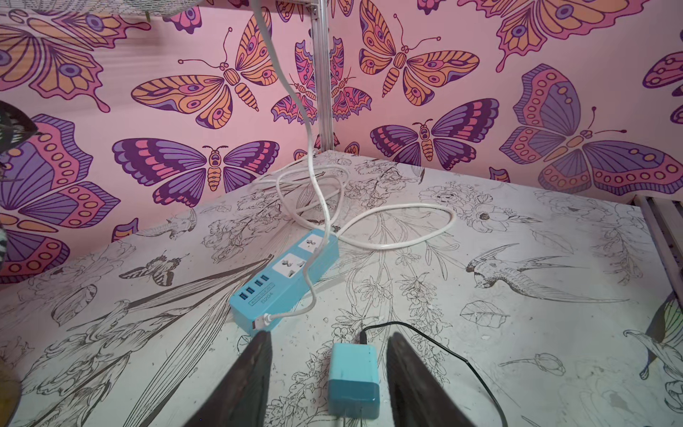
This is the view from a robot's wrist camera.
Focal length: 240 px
In this image, how far are the gripper's fingertips from the power strip?
A: 19.1 centimeters B: 39.8 centimeters C: 83.0 centimeters
A
